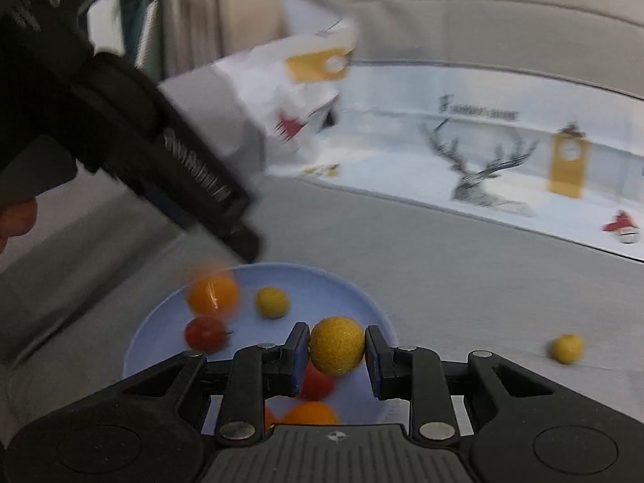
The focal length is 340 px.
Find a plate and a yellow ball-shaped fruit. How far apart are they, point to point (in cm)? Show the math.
Plate: at (317, 293), depth ≈ 28.2 cm
Yellow ball-shaped fruit: at (271, 301), depth ≈ 26.4 cm
Difference in the image plane ≈ 3.5 cm
Depth difference = 28.2 - 26.4 = 1.8 cm
Straight-line distance = √(difference in the image plane² + depth difference²) = √(3.5² + 1.8²) = 3.9 cm
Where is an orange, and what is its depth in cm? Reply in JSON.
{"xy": [314, 412], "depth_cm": 17.5}
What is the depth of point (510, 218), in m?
0.403
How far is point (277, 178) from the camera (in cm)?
50.7
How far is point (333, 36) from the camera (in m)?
0.477
